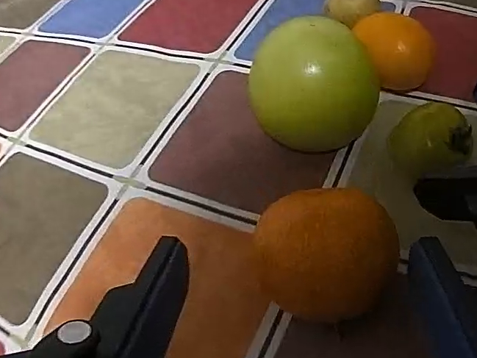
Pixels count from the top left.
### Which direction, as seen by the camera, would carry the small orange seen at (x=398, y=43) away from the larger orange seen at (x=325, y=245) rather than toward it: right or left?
right

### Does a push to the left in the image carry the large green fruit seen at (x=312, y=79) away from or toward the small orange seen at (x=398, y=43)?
away from

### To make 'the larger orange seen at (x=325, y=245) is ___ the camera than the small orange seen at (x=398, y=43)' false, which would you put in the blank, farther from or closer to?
farther from

